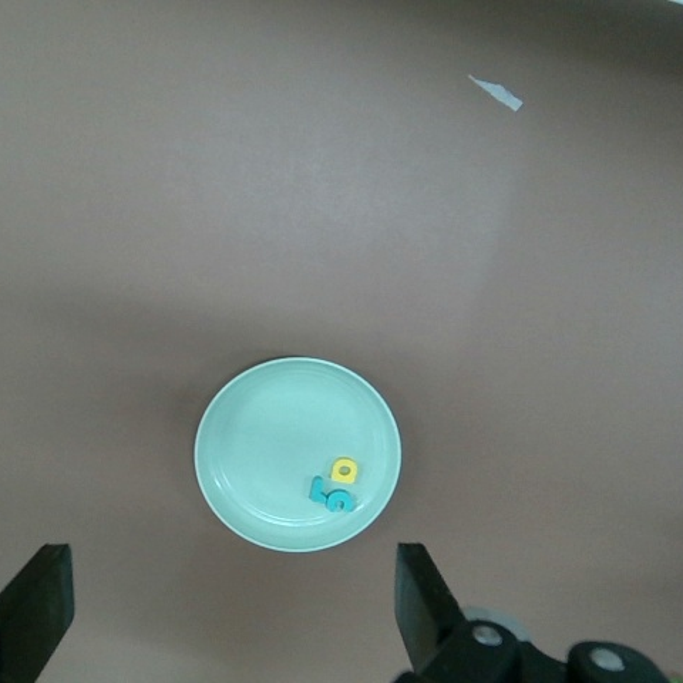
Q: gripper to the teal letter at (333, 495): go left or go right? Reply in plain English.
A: The teal letter at (333, 495) is positioned to the gripper's right.
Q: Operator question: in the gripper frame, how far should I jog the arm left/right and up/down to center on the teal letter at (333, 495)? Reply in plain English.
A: Aligning the claw with the teal letter at (333, 495) in gripper coordinates takes 7.3 cm to the right and 11.9 cm down.
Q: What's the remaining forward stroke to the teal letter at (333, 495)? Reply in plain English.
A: The forward distance from the fingertips along the approach axis to the teal letter at (333, 495) is 37.6 cm.
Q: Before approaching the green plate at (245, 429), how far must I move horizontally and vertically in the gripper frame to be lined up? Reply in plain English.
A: The in-plane displacement from the gripper axis to the green plate at (245, 429) amounts to 1.5 cm to the left and 5.1 cm down.
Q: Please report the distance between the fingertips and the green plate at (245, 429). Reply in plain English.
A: Measured from the fingertips, the green plate at (245, 429) is 38.1 cm away.
